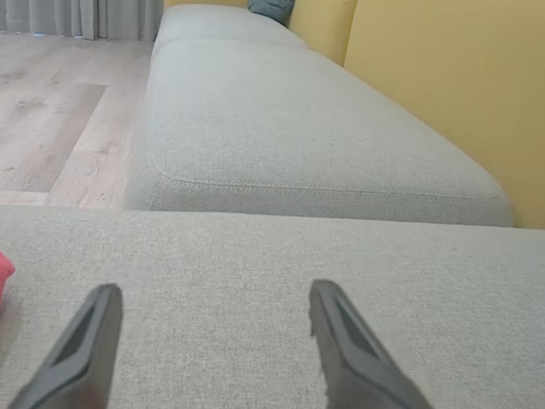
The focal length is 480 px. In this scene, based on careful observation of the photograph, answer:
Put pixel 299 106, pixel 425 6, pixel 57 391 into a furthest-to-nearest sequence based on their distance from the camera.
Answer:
pixel 425 6 → pixel 299 106 → pixel 57 391

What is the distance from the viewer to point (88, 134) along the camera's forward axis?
1.68 m

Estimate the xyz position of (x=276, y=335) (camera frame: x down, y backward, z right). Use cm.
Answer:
(8.4, -30.1, 0.3)

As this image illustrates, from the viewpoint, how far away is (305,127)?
2.546 feet

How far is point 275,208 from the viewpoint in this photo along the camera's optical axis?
2.109 feet

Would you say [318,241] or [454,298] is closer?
[454,298]

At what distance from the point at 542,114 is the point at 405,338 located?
1.941 feet

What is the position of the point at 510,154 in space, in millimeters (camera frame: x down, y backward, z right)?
(-78, -822, 380)

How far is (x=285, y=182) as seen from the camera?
0.65m

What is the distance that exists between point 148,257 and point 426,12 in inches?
40.38

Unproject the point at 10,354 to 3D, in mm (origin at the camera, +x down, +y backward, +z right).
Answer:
(88, -254, -153)

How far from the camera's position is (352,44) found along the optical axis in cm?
159.8

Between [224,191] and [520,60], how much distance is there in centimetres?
54.5

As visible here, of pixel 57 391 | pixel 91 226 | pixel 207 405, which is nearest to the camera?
pixel 57 391

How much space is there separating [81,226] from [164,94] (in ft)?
1.88

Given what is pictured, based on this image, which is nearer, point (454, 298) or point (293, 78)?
point (454, 298)

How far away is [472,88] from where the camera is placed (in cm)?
94.7

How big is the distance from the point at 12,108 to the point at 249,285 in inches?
73.06

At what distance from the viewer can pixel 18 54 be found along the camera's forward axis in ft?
9.05

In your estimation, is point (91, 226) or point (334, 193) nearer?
point (91, 226)

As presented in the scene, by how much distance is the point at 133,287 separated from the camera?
1.074 ft

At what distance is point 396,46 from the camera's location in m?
1.29

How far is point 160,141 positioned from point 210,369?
50.4 centimetres
